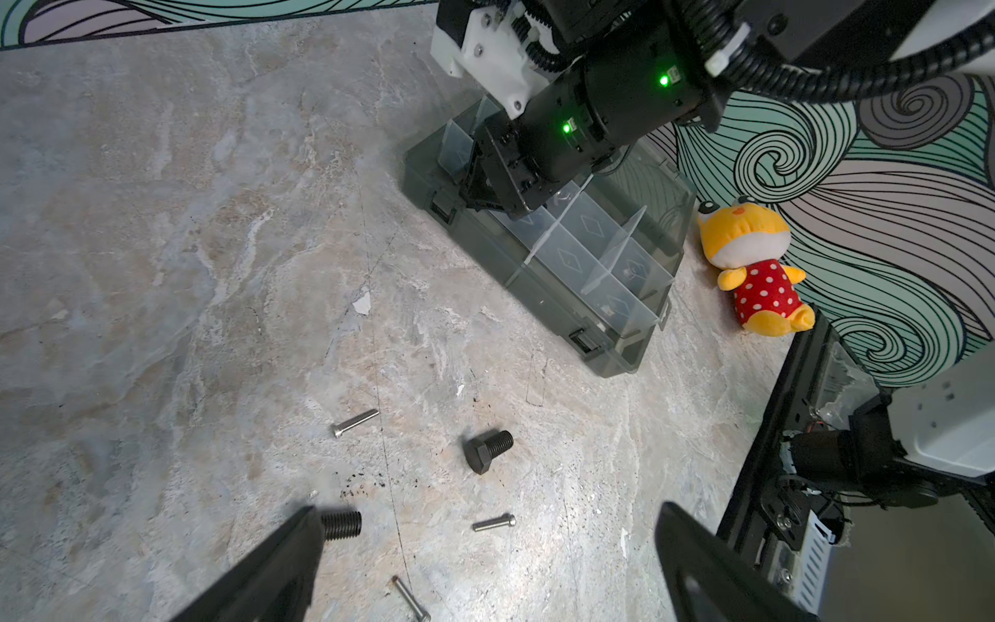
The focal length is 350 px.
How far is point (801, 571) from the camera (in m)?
0.388
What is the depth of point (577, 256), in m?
0.367
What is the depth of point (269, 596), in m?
0.072
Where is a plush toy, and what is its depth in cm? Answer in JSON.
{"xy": [744, 231], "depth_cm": 47.5}
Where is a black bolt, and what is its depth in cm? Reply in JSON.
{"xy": [482, 452], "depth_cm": 28.2}
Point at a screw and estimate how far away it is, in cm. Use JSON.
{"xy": [506, 521], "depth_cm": 29.0}
